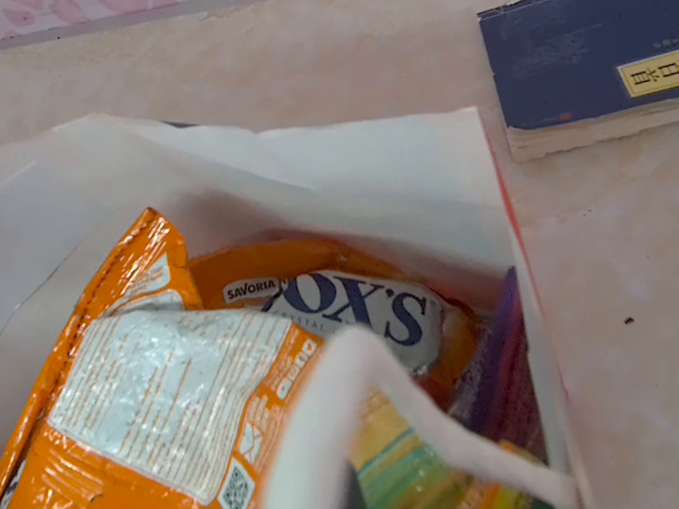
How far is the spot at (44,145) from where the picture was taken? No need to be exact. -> approx. 8 inches
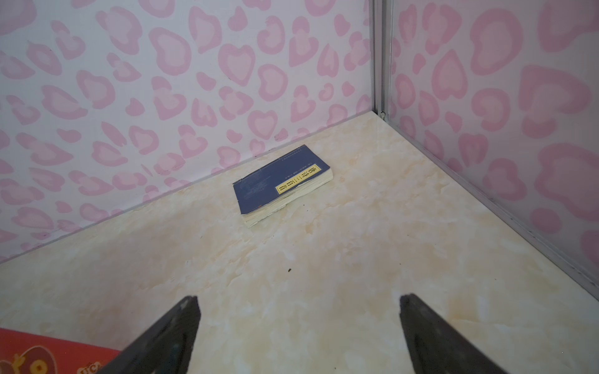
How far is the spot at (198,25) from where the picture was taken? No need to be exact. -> approx. 15 inches
